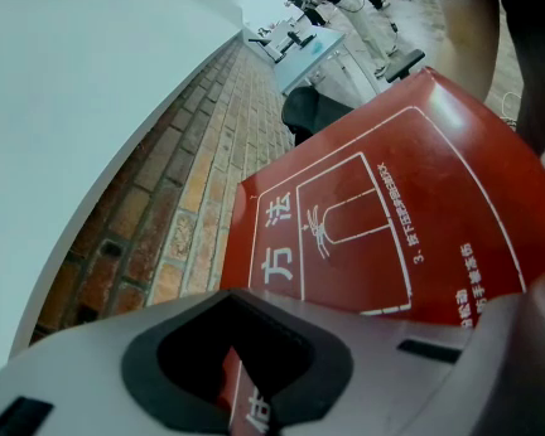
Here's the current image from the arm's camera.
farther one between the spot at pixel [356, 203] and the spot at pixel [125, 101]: The spot at pixel [125, 101].
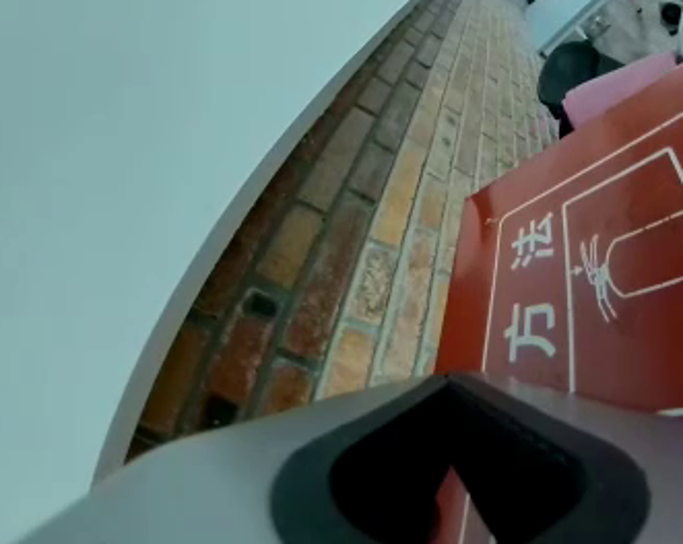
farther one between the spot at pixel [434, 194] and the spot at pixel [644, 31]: The spot at pixel [644, 31].
